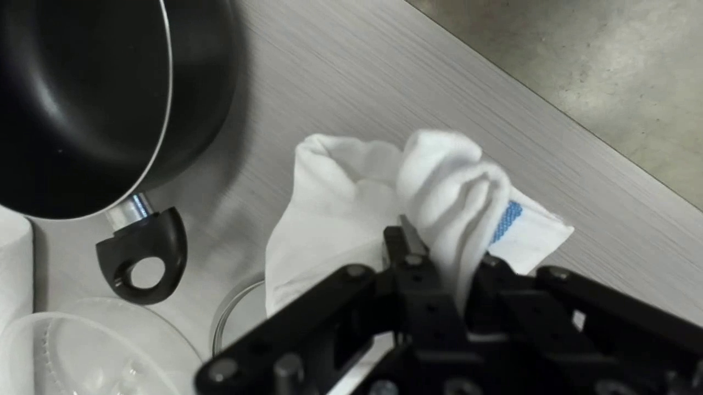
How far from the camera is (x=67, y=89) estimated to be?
37.1 cm

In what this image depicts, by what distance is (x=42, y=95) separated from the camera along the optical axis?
0.37m

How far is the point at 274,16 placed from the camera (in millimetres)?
305

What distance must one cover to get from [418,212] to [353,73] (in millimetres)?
183

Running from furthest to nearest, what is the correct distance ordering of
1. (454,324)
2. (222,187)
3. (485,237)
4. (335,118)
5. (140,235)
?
(222,187) > (335,118) > (140,235) > (485,237) > (454,324)

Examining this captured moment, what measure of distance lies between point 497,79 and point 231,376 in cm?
26.5

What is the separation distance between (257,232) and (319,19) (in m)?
0.19

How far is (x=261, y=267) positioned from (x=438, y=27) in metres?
0.26

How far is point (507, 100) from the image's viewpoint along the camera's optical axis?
0.28 m

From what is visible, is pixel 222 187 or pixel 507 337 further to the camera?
pixel 222 187

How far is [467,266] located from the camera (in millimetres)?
132

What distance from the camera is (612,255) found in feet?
0.99

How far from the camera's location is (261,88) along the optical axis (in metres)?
0.33

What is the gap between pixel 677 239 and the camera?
286 millimetres

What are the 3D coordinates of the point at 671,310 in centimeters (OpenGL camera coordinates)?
(24.0, -8.4, -30.4)

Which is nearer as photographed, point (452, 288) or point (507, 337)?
point (507, 337)

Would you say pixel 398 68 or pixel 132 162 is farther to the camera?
pixel 132 162

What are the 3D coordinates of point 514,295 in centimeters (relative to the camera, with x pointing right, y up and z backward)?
(4.2, -2.5, -10.4)

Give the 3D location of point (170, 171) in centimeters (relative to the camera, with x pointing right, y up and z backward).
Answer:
(-12.7, 1.9, -28.1)

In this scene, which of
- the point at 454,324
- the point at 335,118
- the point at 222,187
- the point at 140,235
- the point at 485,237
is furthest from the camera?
the point at 222,187

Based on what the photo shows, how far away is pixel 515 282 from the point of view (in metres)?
0.12

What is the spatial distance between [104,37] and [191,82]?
16.9 cm
